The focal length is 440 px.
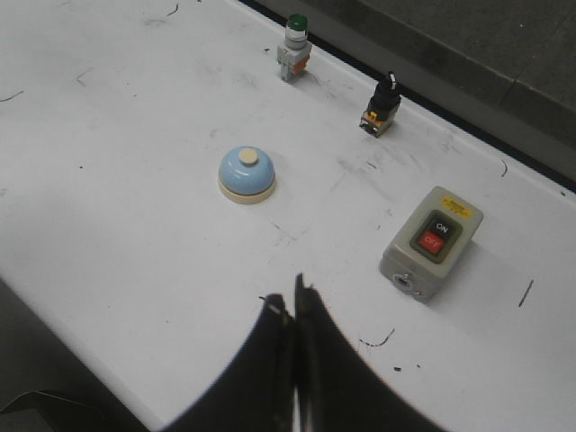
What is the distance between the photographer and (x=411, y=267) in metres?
0.399

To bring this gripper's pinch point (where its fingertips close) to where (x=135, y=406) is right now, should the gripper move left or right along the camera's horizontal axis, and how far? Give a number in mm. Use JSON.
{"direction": "left", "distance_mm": 120}

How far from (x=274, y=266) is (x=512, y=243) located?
0.256 m

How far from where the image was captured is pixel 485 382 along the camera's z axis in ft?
1.275

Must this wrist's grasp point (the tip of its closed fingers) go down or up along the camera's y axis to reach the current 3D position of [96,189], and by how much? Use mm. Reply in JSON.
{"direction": "up", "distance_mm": 48}

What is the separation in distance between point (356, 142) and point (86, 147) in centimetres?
30.7

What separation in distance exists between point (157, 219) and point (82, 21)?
342 mm

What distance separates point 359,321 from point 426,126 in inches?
10.95

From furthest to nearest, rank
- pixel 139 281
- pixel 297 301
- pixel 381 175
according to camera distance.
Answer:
pixel 381 175
pixel 139 281
pixel 297 301

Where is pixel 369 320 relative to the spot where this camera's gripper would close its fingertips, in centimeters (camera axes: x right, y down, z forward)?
(7.4, 7.4, 29.2)

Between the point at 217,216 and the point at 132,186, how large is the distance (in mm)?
95

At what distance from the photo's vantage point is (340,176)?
502 millimetres

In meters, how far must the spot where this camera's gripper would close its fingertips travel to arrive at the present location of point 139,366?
0.294

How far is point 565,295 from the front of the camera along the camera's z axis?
44.6 cm

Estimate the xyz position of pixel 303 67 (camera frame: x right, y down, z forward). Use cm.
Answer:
(2.4, -17.8, 57.1)

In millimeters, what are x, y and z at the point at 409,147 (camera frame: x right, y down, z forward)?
(151, -70, 537)

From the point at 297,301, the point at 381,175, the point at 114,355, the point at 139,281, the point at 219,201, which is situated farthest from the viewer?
the point at 381,175

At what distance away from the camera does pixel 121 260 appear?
415 mm

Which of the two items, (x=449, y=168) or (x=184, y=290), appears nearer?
(x=184, y=290)

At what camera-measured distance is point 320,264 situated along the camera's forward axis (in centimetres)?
43.6

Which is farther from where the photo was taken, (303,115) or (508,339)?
(303,115)

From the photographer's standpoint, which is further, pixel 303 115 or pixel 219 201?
pixel 303 115

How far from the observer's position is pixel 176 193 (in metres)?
0.466

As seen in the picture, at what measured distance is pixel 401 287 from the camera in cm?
42.5

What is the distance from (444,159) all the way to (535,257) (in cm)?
14.5

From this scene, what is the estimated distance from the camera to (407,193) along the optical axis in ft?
1.636

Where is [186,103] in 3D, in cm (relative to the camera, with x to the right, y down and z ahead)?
(-12.0, -12.4, 54.1)
